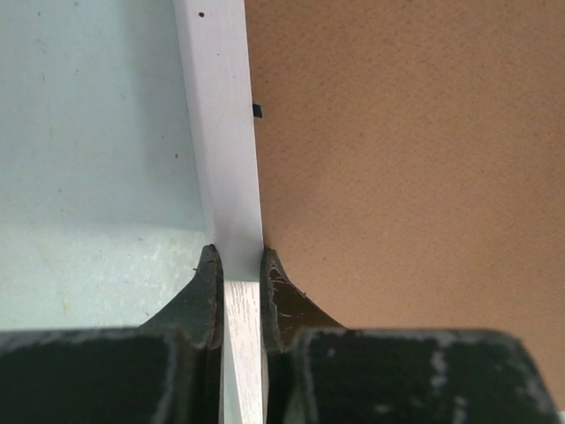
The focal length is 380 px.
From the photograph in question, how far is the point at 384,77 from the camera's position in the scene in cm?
14.4

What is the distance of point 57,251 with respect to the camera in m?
0.14

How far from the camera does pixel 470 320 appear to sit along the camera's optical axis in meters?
0.20

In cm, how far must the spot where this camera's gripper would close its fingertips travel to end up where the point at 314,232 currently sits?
3.0

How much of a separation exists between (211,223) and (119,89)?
0.06 meters

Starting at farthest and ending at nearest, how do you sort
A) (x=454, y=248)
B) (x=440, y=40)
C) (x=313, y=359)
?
1. (x=454, y=248)
2. (x=440, y=40)
3. (x=313, y=359)

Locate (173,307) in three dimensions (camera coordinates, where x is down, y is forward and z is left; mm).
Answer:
(22, 85, 25)

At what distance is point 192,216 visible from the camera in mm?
156

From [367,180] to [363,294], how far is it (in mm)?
55

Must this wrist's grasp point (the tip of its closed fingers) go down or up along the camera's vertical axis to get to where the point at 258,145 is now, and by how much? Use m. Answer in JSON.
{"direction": "up", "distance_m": 0.043}

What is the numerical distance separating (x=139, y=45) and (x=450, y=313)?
0.19 metres

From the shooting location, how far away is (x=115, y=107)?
131mm

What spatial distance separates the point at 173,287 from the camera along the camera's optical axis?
0.16 metres

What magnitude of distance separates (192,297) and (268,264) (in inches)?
1.39

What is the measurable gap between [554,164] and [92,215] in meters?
0.20

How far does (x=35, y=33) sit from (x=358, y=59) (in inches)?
4.30

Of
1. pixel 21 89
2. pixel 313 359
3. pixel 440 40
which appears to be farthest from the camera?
pixel 440 40

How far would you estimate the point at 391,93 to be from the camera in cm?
14.7

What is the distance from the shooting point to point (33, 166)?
0.418 feet

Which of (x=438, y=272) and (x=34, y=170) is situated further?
(x=438, y=272)

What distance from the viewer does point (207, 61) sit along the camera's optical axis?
4.70 inches

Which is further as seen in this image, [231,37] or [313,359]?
[231,37]

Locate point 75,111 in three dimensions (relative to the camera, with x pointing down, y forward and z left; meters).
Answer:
(-0.035, 0.127, 0.072)

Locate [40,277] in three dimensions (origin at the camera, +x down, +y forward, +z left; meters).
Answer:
(0.026, 0.141, 0.095)

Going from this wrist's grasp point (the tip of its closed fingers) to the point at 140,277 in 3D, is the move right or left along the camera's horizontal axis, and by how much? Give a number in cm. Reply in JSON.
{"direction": "left", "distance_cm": 4.7}

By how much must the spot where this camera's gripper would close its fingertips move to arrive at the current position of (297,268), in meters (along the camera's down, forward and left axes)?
(0.006, 0.015, -0.019)

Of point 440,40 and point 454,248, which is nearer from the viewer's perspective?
point 440,40
